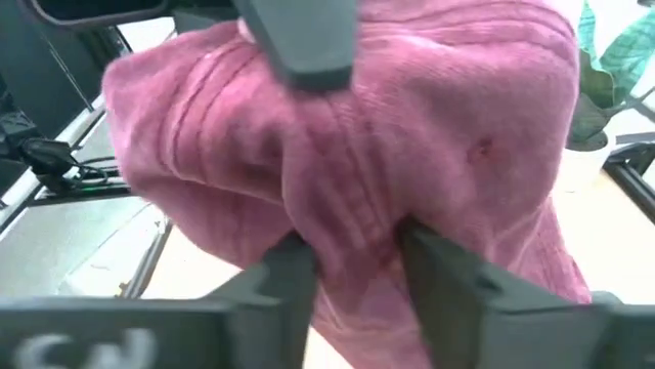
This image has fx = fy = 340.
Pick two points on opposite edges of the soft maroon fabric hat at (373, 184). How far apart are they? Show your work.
True size ~ 12.7 cm
Opposite edges: (143, 195), (555, 176)
Apparent size = sqrt((555 - 143)**2 + (195 - 176)**2) = 412 px
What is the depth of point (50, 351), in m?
0.038
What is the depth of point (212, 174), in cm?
8.8
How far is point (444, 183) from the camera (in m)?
0.088
